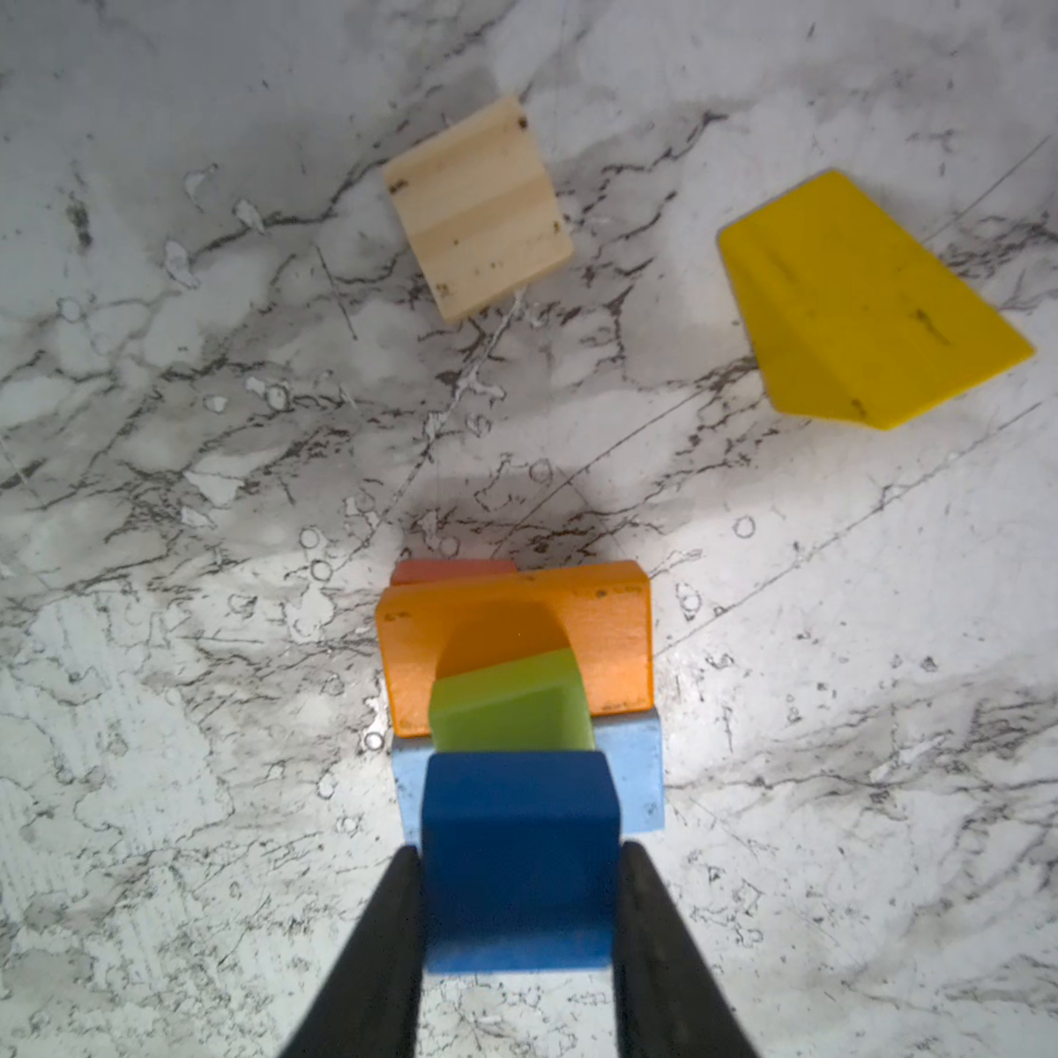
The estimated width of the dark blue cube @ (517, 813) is 2.9 centimeters.
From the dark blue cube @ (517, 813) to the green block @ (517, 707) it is 2.7 centimeters.
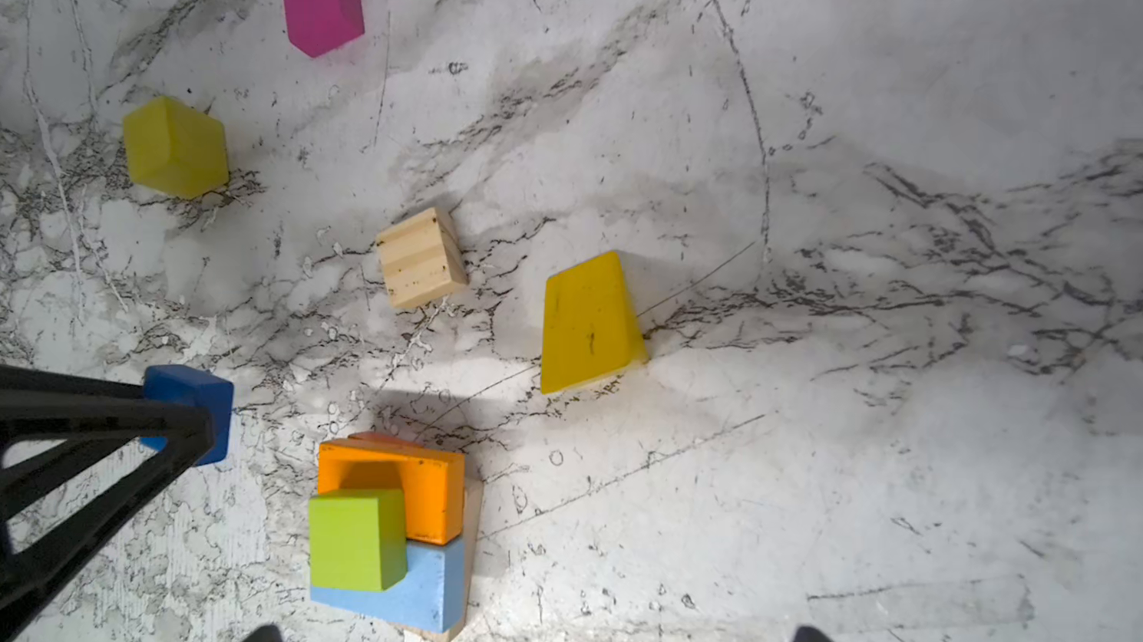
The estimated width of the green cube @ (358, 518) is 3.4 centimeters.
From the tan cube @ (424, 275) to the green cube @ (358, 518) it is 8.8 centimeters.
